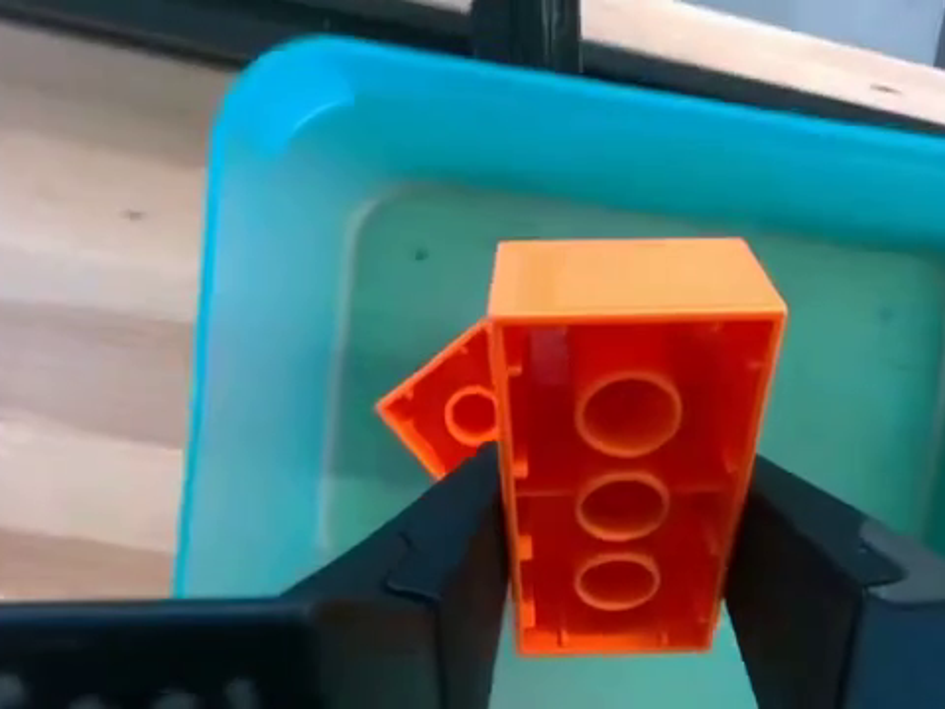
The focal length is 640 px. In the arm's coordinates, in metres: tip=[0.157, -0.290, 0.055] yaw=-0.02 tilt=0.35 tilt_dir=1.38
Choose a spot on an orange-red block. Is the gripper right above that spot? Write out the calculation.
Orange-red block: at (625, 473)
Going straight down, the gripper lands at: (614, 464)
Gap right in the image ~ -0.003 m
Gap up in the image ~ 0.004 m
Image right, in the arm's axes = (cos(yaw), sin(yaw)) = (cos(-0.02), sin(-0.02)) = (1.000, -0.020)
Image up, in the arm's axes = (-sin(yaw), cos(yaw)) = (0.020, 1.000)
Move = gap right * image right + gap up * image up = -0.003 * (1.000, -0.020) + 0.004 * (0.020, 1.000) = (-0.003, 0.004) m
Target = tip + move = (0.157, -0.290) + (-0.003, 0.004) = (0.154, -0.286) m
Distance to move = sqrt((-0.003)**2 + 0.004**2) = 0.005 m
Lined up (within 0.02 m)? 0.005 < 0.02, so yes
